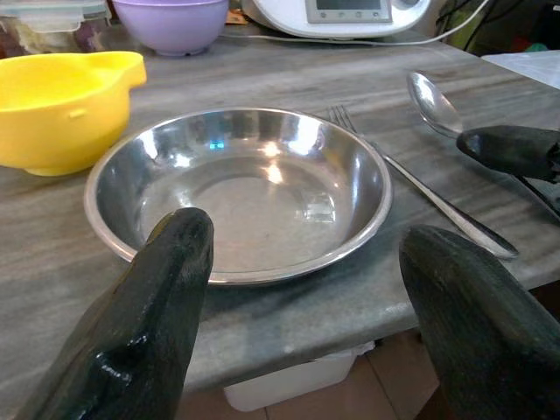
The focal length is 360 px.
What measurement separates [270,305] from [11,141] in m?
0.169

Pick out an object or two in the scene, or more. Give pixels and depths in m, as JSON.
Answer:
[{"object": "plate", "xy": [235, 187], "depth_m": 0.229}]

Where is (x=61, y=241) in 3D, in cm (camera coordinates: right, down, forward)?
(-12.1, 1.8, 19.2)

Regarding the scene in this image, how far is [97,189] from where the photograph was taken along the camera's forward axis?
180 millimetres

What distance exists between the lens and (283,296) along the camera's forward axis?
0.170 m

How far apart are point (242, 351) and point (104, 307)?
0.322ft

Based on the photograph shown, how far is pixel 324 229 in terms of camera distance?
7.92 inches

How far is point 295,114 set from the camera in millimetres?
247

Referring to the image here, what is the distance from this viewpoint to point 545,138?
21.2 centimetres

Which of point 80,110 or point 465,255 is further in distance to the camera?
point 80,110

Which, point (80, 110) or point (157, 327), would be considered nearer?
point (157, 327)

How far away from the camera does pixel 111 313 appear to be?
6.0cm

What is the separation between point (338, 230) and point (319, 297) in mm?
43

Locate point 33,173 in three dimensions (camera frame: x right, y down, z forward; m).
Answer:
(-0.165, -0.023, 0.232)

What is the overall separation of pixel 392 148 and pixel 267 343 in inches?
7.55

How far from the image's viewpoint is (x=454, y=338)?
73 mm

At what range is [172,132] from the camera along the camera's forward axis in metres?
0.233

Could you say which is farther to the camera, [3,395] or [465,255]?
[3,395]
